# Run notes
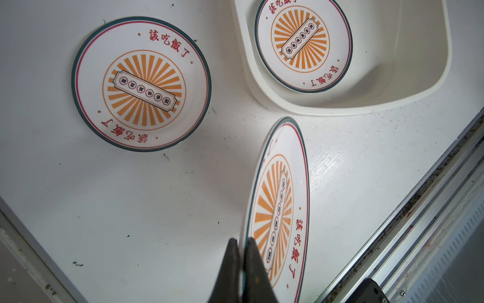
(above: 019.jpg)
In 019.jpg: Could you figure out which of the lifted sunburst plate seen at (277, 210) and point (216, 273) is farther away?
Point (216, 273) is further.
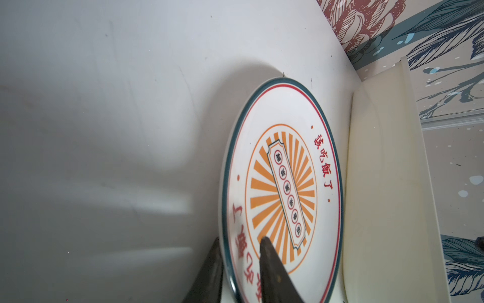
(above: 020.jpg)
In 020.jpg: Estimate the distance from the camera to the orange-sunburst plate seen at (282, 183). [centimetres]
Close to 14 cm.
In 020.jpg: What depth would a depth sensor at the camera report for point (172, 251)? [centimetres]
I'd say 8 cm.
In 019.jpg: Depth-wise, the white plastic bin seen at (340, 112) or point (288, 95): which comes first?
The white plastic bin seen at (340, 112), by the look of it.
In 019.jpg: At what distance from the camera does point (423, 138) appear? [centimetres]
About 35 cm.
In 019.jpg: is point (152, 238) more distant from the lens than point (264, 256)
Yes
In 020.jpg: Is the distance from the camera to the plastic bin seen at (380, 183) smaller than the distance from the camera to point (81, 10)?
No
